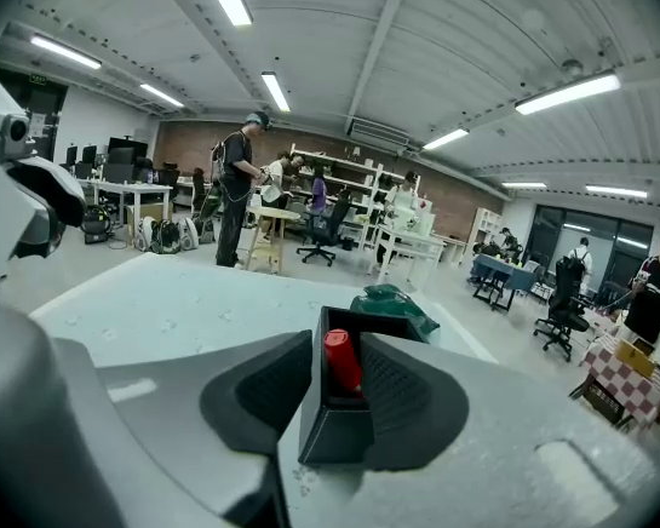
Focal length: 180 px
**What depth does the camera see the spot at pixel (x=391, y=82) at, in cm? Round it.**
176

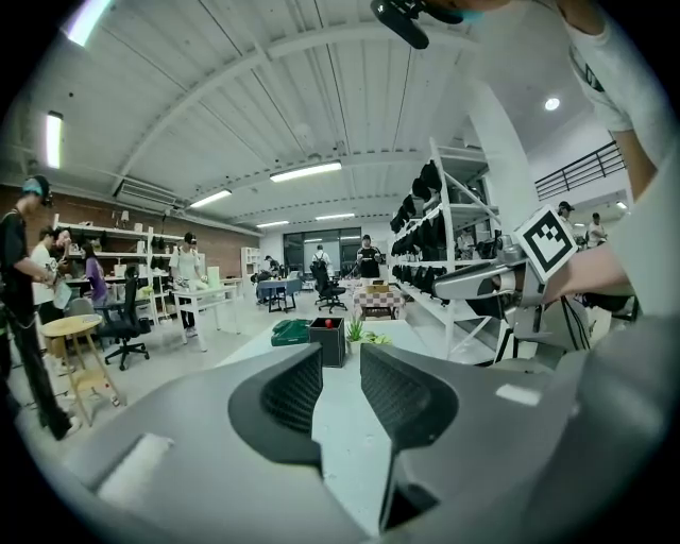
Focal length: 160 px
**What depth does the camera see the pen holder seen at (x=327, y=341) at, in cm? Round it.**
40

